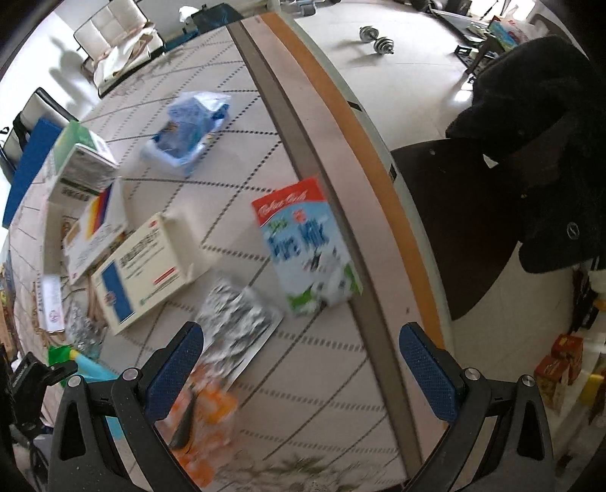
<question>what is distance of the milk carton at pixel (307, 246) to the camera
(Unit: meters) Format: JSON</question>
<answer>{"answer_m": 0.156}</answer>
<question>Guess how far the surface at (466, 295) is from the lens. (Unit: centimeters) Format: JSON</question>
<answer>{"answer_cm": 48.1}</answer>
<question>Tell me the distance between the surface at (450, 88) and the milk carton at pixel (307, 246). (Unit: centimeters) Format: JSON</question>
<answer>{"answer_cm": 154.4}</answer>
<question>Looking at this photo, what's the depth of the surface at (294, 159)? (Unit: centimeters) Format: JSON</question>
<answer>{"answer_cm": 18.9}</answer>
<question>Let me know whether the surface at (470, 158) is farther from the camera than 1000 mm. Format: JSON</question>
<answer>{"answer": false}</answer>
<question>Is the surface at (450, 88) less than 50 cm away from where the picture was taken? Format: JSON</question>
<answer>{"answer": false}</answer>
